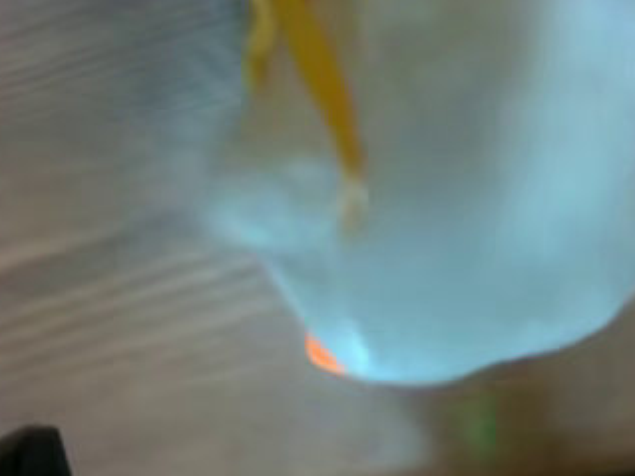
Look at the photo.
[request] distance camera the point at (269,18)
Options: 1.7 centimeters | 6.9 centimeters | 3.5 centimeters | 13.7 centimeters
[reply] 13.7 centimeters
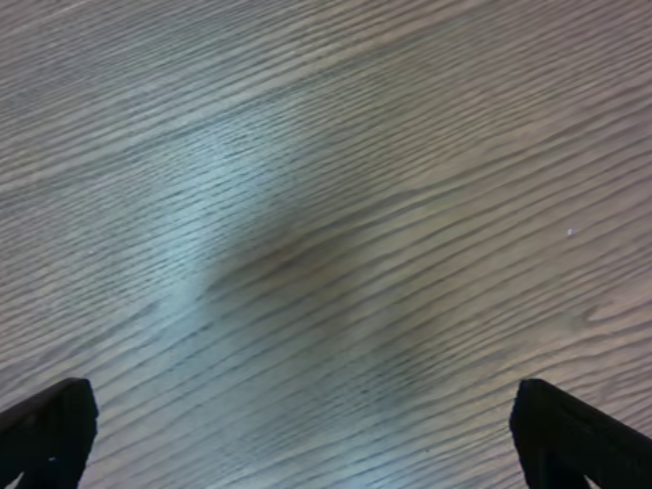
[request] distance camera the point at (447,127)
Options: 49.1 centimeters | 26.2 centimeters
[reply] 26.2 centimeters
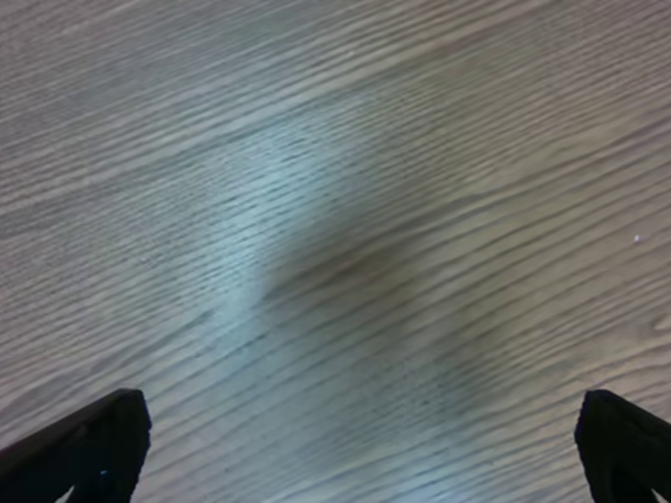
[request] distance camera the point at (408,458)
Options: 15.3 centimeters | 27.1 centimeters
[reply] 27.1 centimeters
